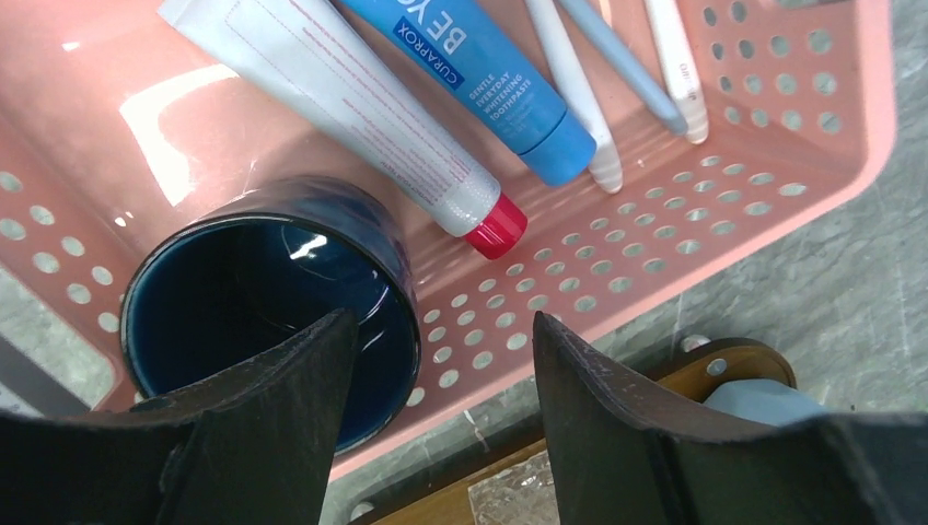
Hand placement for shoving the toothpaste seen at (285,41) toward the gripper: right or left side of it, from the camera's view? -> left
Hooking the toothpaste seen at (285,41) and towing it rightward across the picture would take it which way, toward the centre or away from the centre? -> toward the centre
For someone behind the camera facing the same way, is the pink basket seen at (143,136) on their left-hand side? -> yes
